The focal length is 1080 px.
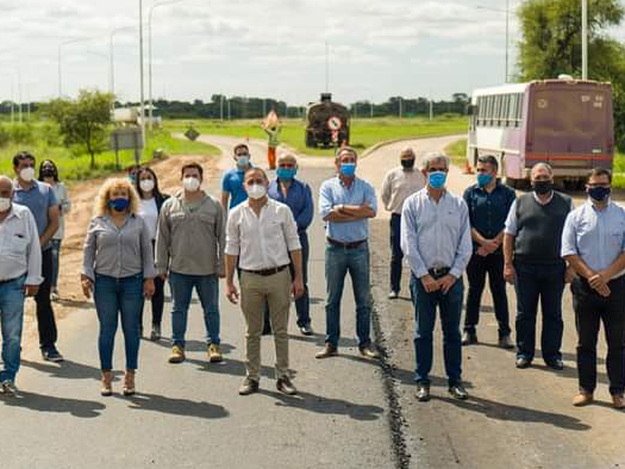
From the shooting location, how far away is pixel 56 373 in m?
9.53

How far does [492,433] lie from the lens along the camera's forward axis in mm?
7547

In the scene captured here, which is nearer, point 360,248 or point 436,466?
point 436,466

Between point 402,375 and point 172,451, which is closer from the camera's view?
point 172,451

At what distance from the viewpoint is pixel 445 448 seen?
284 inches

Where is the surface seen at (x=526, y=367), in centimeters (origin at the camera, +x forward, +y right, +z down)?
(965, 190, 118)

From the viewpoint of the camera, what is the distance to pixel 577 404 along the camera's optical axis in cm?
836

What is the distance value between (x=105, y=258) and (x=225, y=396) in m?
1.49

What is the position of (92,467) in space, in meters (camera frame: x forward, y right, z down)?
(6.80, -1.38, 1.46)

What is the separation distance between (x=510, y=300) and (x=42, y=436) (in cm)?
732

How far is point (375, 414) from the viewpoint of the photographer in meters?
7.98

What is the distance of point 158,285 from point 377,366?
2.51m

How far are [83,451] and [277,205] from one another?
8.69ft

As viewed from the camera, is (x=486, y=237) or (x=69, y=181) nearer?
(x=486, y=237)

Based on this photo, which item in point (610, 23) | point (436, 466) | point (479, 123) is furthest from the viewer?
point (610, 23)

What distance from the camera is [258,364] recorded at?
8.71 m

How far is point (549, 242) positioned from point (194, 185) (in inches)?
126

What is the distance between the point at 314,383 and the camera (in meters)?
8.91

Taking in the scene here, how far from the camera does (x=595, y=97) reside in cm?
2923

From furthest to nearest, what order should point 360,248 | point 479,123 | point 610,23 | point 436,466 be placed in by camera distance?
point 610,23
point 479,123
point 360,248
point 436,466

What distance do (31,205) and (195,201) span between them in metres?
1.80

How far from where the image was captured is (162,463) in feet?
22.5

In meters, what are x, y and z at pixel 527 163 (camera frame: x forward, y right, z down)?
(29.03, 5.76, -1.89)
